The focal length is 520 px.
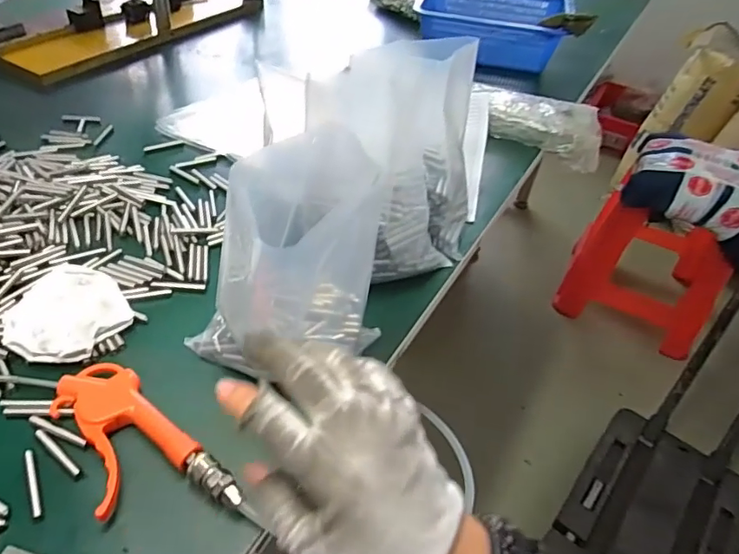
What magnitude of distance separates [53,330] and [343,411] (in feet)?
1.130

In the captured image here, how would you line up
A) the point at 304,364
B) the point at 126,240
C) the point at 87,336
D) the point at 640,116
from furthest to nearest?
the point at 640,116, the point at 126,240, the point at 87,336, the point at 304,364

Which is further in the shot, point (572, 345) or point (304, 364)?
point (572, 345)

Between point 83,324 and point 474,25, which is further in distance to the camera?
point 474,25

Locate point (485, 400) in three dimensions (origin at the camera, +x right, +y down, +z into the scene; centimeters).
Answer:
(38.5, 41.7, 174.7)

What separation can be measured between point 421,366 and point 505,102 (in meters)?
1.175

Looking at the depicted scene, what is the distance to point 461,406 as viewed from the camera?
1799 millimetres

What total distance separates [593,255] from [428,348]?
0.651 metres

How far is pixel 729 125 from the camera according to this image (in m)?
1.831

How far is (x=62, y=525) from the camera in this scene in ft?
1.188

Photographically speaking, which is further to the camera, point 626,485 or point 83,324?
point 626,485

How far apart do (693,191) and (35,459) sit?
1426mm

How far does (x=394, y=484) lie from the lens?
0.239m

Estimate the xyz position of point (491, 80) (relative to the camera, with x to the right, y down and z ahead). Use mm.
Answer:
(257, -418, 1109)

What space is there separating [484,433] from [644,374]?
0.552 meters

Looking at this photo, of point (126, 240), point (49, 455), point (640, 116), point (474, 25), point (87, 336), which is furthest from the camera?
point (640, 116)

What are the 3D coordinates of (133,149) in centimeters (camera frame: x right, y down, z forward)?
(-35.0, -18.8, 74.6)

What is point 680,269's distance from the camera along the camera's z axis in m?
1.887

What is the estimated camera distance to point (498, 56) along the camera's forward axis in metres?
1.058

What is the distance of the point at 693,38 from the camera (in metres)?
1.883

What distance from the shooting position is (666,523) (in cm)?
108.2

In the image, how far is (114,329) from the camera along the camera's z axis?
48.5cm

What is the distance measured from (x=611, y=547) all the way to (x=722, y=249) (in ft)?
2.530
